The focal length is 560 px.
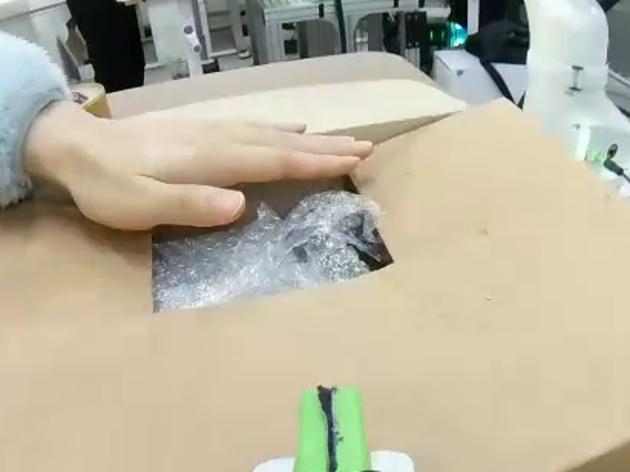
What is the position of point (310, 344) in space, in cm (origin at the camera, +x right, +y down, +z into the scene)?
(-0.1, 3.6, 18.3)

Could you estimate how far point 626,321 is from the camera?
179 millimetres

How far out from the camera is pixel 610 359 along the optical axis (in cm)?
16.6

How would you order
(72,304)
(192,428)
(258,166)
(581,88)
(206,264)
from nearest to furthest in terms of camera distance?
1. (192,428)
2. (72,304)
3. (206,264)
4. (258,166)
5. (581,88)

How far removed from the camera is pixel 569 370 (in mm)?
165

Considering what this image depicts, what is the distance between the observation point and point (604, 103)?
677mm

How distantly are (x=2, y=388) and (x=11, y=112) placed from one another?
0.15 m

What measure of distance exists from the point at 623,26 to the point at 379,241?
381.1cm

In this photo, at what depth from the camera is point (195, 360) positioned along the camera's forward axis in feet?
0.58

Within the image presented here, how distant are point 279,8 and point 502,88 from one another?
0.87m

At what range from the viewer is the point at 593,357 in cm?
16.8

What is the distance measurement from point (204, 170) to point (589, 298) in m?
0.18

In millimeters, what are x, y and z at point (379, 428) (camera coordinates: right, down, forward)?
(19, 56, 154)

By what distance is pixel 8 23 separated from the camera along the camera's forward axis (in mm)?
3147

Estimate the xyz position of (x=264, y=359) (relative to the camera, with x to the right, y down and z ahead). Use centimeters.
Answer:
(-1.6, 4.0, 17.8)

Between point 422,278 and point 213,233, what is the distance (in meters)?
0.10

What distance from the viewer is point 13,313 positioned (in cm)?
20.8

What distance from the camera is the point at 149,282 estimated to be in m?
0.23

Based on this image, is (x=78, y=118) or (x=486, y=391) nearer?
(x=486, y=391)

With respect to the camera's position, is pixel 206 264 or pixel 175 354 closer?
pixel 175 354

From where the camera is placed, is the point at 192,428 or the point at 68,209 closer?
the point at 192,428

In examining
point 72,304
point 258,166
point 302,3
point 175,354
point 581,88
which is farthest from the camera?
point 302,3

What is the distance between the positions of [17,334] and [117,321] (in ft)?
0.14
